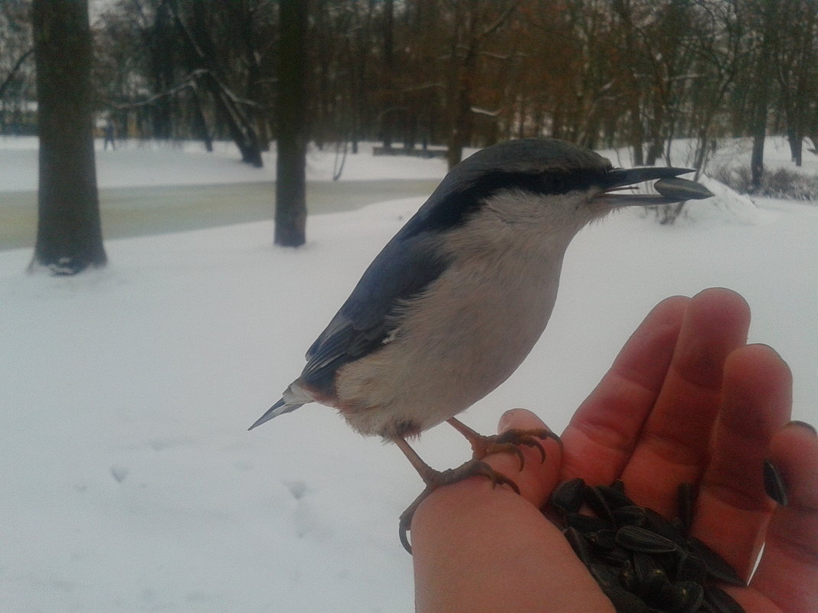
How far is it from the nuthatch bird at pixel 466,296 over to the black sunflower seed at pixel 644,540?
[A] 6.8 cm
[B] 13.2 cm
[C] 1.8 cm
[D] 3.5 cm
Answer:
[A]
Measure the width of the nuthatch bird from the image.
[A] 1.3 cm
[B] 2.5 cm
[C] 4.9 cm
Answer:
[C]
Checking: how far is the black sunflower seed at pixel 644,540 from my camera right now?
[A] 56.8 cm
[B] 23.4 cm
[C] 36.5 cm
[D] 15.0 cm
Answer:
[D]
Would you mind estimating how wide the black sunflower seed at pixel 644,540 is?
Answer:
0.5 cm
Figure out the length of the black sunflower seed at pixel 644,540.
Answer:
1.4 cm
